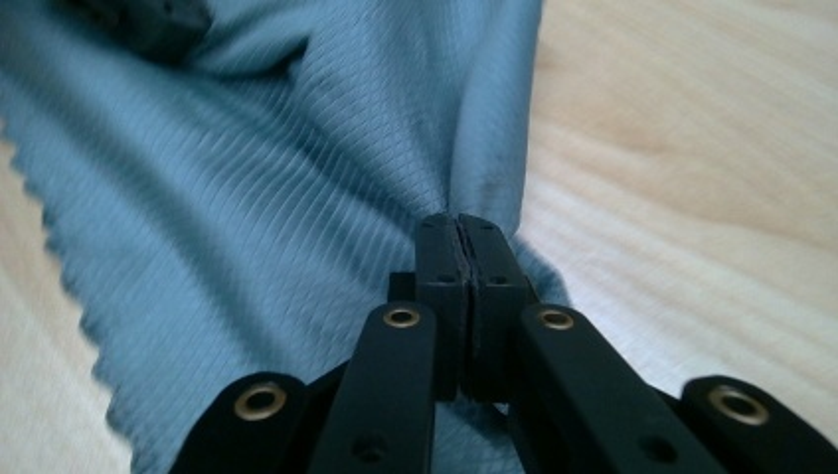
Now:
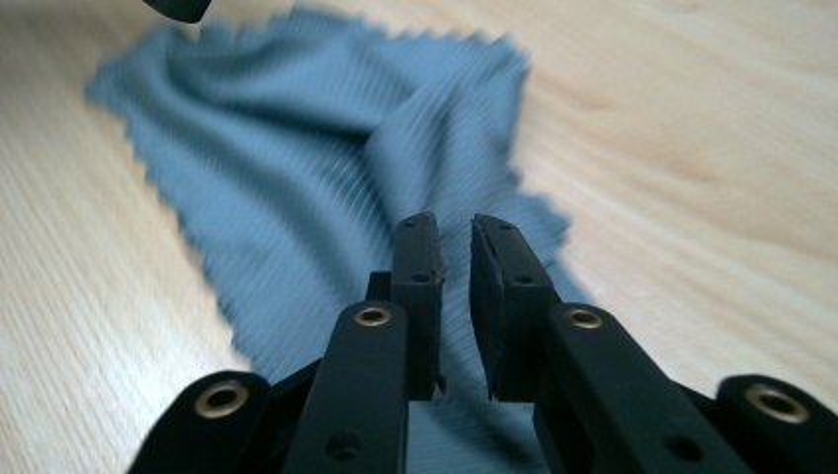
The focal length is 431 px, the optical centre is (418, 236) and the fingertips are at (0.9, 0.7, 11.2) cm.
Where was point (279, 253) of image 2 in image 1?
[165, 255]
